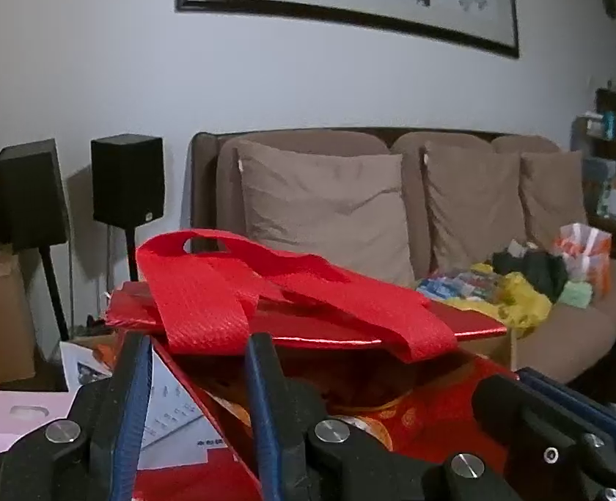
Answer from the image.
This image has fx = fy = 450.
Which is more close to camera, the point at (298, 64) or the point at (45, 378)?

That's the point at (45, 378).

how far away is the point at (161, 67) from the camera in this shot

Somewhere near 119.0 centimetres.

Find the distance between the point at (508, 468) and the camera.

Estimated at 12.6 centimetres.

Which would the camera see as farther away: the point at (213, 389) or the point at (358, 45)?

My answer is the point at (358, 45).

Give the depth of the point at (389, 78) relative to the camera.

That's 160.4 centimetres.

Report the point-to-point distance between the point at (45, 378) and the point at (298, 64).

The distance is about 119.8 centimetres.

